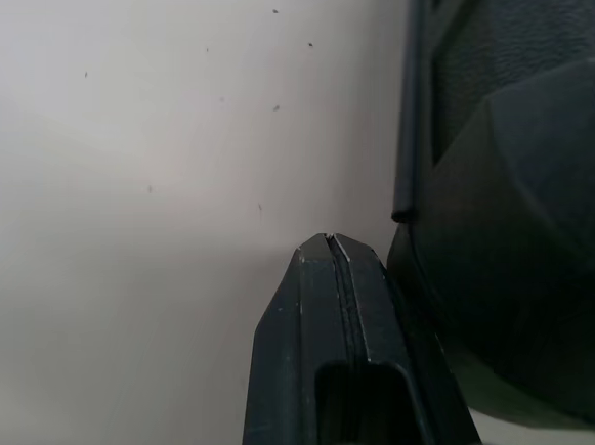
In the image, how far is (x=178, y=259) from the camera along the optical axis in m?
0.10

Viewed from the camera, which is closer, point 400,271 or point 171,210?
point 400,271

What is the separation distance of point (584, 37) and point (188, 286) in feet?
0.30

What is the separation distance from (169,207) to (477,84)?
2.96 inches

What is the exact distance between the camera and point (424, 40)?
0.287ft

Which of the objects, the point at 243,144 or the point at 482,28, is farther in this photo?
the point at 243,144

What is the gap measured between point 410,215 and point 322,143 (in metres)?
0.04

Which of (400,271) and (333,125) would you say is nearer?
(400,271)

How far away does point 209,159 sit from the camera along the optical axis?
110 mm

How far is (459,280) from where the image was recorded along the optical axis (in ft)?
0.21

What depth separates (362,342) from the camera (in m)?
0.06

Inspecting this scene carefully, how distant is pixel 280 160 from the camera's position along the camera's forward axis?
112mm

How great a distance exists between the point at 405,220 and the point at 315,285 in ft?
0.08

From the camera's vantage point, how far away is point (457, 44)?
0.08 meters

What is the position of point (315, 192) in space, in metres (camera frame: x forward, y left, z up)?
(0.110, -0.005, 0.008)

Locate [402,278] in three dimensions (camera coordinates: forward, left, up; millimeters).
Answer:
(77, -20, -11)

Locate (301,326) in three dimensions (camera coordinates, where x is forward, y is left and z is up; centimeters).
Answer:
(6.2, -0.1, -1.6)

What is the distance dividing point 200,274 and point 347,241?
0.04 meters

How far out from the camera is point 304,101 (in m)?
0.12

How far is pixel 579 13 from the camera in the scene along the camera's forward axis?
2.88 inches
